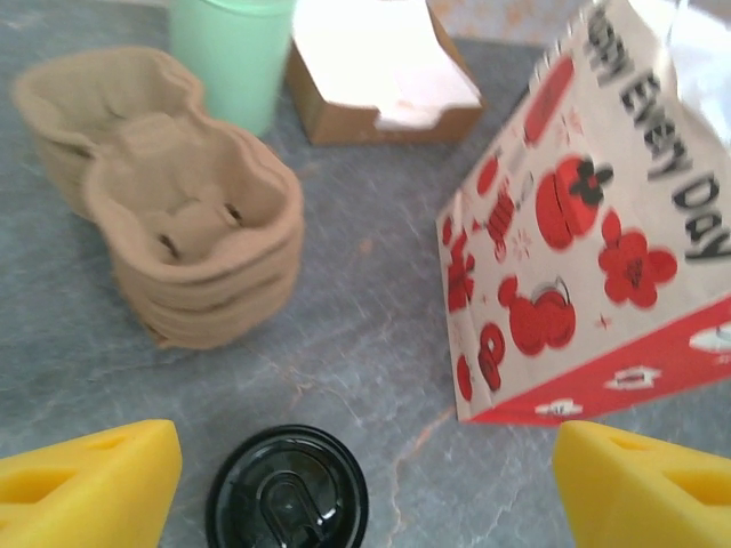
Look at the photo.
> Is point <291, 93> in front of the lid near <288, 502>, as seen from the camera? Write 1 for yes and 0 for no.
0
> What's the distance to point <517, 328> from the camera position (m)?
The camera is 0.311 meters from point <517, 328>.
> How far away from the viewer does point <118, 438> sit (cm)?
Around 8.1 centimeters.
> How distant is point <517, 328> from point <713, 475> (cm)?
Around 24.7 centimeters.
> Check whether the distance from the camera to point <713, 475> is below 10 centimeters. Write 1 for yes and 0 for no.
1
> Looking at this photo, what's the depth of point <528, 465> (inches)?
Depth: 15.0 inches.
